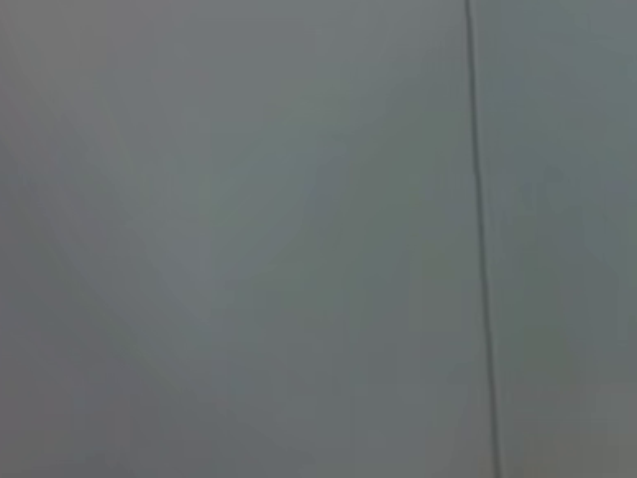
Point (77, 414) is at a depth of 19.3 inches.
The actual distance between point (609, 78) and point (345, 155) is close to 10.8 inches.
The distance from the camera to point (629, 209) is 30.0 inches.
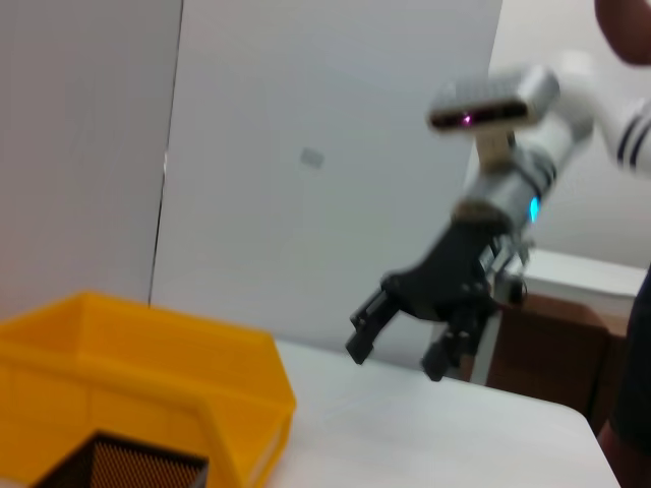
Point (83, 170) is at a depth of 25.7 inches.
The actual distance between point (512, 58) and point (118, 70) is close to 84.9 inches.
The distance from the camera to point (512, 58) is 98.8 inches.
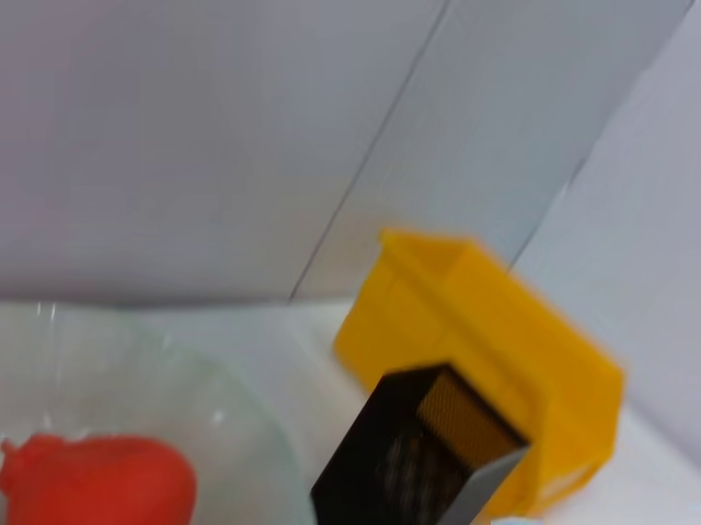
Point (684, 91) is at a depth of 31.0 inches.
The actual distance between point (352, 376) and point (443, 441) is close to 8.7 inches.
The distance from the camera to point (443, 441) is 13.7 inches.
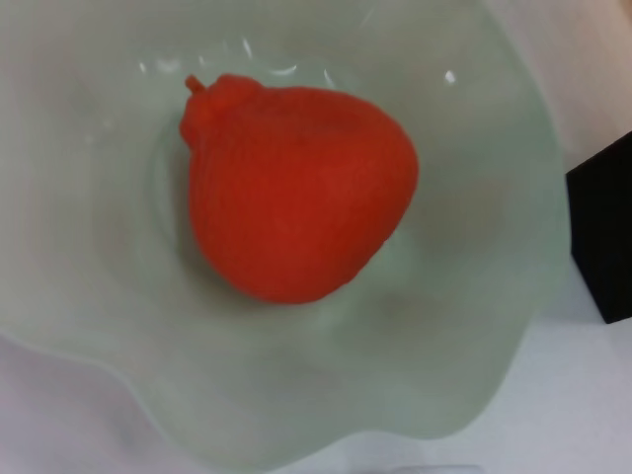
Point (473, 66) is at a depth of 10.7 inches.
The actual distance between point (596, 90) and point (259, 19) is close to 8.1 inches.
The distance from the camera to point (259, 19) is 10.7 inches.
